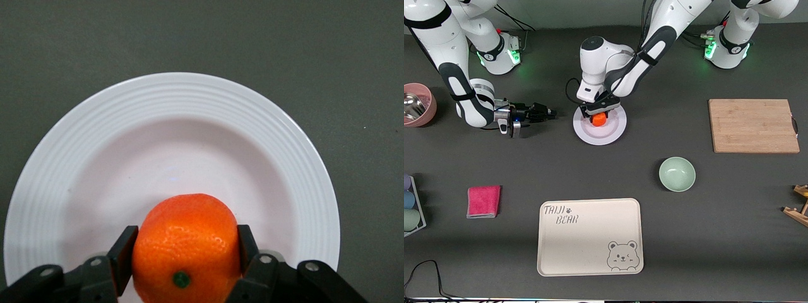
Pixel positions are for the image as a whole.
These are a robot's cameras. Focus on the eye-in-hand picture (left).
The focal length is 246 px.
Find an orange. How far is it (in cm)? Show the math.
Position in the image: (184, 248)
Edges: (133, 248), (238, 248)
Span in the image = 238 - 133 = 105 px
True span ≈ 5.7 cm
Depth = focal length × true span / span in the image = 246 × 5.7 / 105 = 13.4 cm
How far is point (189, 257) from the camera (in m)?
0.12
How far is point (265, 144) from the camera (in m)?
0.18
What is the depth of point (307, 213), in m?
0.17
